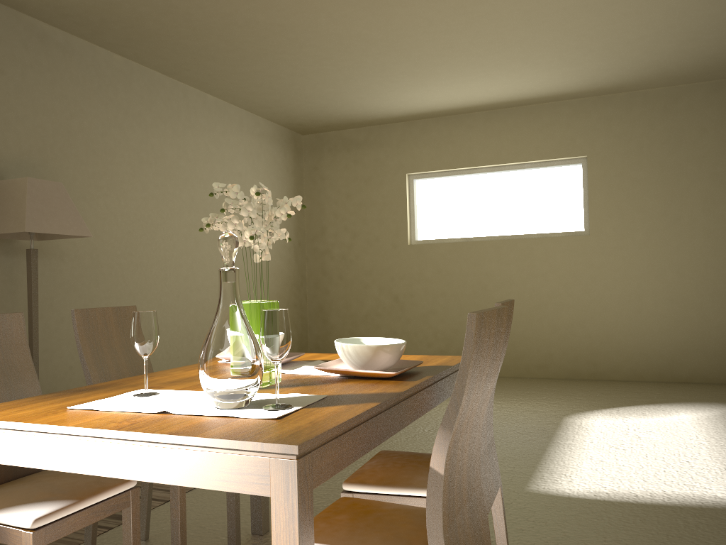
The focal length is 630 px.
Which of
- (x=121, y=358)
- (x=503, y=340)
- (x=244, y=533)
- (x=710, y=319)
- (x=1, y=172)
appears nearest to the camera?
(x=503, y=340)

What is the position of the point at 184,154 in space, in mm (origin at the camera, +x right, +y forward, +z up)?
(-1653, 5828, 1094)

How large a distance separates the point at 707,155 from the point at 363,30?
12.4 ft

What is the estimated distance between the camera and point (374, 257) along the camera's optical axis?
25.0ft

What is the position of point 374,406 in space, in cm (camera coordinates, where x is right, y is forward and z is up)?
(3, 150, -32)

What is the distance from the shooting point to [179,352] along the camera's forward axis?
5.66 m

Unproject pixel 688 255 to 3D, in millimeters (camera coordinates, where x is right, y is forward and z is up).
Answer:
(3255, 6296, 167)

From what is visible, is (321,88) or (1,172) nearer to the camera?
(1,172)

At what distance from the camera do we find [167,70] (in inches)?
216

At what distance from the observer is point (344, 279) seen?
25.5ft

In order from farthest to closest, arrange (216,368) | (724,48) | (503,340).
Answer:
(724,48)
(503,340)
(216,368)

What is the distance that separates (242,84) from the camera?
591cm

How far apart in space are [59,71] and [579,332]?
541 cm

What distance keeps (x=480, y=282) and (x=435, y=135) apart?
1792 mm

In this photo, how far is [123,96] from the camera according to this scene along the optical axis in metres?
5.14

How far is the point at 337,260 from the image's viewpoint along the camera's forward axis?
7797 millimetres

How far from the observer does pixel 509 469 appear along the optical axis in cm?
360

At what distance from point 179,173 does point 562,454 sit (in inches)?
158

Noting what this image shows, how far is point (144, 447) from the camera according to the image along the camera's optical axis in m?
1.30

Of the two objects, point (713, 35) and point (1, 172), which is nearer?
point (1, 172)

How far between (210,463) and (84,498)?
0.87m

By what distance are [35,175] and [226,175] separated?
229cm

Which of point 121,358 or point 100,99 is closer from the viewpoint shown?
point 121,358
